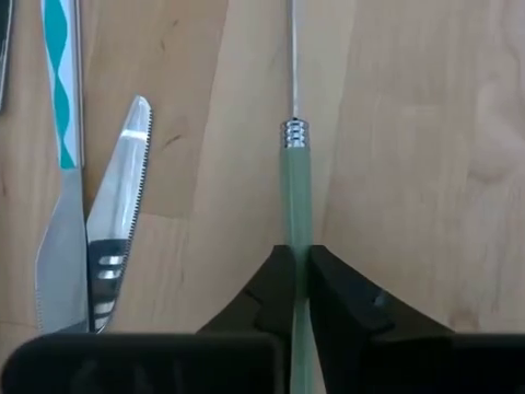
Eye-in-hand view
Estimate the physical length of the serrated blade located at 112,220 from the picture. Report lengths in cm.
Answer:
7.8 centimetres
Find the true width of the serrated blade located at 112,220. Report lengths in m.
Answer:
0.015 metres
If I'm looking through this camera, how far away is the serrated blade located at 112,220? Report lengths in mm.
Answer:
119 millimetres
